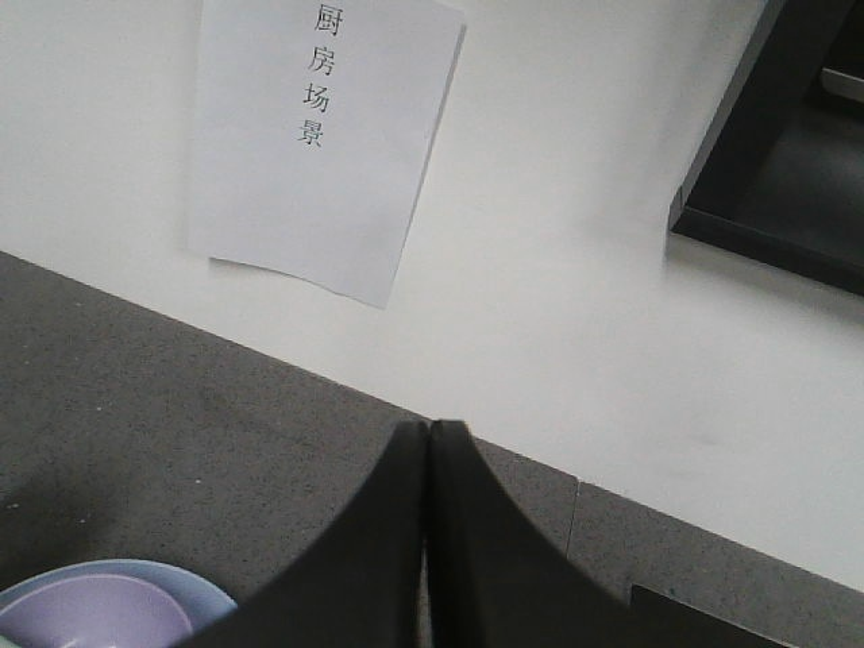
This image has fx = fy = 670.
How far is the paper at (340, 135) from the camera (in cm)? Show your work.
True size: about 20.8 cm
Endpoints: (197, 97), (426, 159)
Size in pixels = sqrt((426 - 197)^2 + (159 - 97)^2) = 237 px
Depth = focal length * true size / size in pixels = 670 * 20.8 / 237 = 58.8 cm
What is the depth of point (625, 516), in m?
0.66
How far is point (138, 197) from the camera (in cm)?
68.8
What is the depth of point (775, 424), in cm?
59.2
